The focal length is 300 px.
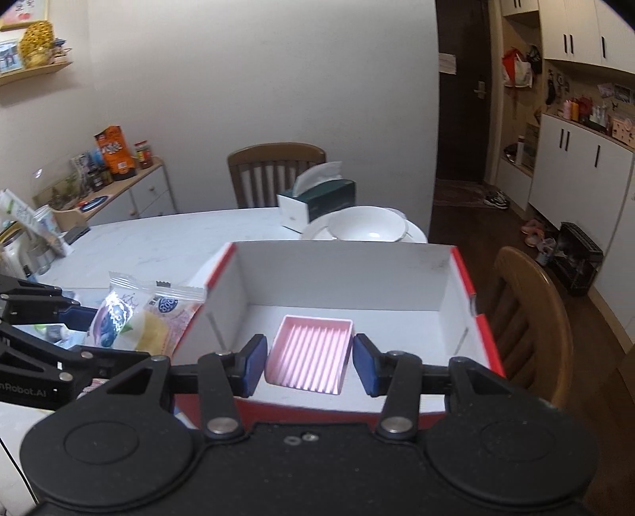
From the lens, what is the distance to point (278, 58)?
972 millimetres

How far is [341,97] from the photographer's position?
3.492 feet

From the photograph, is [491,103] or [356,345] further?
[491,103]

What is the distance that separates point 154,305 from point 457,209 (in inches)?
101.04

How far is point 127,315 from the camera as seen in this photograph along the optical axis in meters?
0.163

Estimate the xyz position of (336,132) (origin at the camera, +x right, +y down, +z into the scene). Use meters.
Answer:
(0.105, -0.588, 1.158)

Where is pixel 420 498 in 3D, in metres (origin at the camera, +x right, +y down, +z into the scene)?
(0.018, 0.038, 0.036)

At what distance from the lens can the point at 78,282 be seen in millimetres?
520

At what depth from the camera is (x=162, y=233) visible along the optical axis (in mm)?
656

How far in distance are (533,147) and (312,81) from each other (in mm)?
2034

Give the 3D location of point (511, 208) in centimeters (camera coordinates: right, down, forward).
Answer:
(186.7, -58.9, 226.1)

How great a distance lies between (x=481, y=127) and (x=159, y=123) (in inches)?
111.14

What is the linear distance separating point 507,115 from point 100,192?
3.234 metres

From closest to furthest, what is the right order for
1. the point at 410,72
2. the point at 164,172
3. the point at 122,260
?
the point at 122,260, the point at 410,72, the point at 164,172

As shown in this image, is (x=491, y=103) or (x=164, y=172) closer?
(x=164, y=172)

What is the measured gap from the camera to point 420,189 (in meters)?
1.275

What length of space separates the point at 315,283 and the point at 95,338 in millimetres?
277

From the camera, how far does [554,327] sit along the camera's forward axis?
30.1cm

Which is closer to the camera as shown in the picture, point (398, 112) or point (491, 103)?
point (398, 112)

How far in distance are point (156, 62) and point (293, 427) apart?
1.510m

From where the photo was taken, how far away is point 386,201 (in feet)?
4.361

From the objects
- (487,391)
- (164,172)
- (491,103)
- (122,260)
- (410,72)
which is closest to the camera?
(487,391)

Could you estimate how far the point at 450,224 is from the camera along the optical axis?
6.833ft
